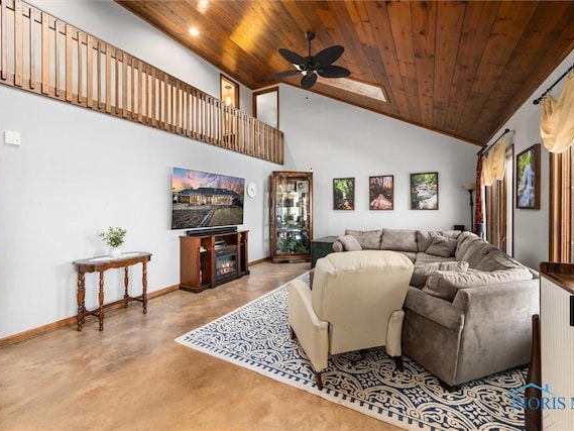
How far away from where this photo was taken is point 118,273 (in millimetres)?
3815

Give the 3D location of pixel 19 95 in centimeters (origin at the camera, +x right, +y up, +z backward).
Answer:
(-267, 120, -285)

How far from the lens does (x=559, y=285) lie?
1230mm

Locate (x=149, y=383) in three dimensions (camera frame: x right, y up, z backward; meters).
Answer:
(-1.05, -1.28, -2.16)

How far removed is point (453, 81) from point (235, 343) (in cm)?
379

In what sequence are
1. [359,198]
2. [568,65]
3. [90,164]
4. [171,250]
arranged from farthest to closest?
[359,198], [171,250], [90,164], [568,65]

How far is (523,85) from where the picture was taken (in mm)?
2917

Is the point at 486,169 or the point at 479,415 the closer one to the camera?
the point at 479,415

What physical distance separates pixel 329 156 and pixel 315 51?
9.53 feet

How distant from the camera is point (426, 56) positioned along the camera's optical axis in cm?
286

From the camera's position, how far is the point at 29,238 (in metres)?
2.94

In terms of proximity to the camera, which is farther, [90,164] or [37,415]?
[90,164]

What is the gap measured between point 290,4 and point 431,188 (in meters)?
4.70

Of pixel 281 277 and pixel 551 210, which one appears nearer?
pixel 551 210

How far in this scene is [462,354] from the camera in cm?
190

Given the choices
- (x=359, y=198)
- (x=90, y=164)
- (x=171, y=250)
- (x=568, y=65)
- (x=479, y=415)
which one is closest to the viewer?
(x=479, y=415)

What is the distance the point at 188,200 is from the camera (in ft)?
15.6

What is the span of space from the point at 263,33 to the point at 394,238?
4.47 meters

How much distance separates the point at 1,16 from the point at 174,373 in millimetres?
3678

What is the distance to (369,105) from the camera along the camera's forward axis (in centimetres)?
627

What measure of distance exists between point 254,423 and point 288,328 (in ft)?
4.51

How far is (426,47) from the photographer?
2.70 meters

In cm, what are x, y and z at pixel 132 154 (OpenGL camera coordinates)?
(-215, 85, -395)
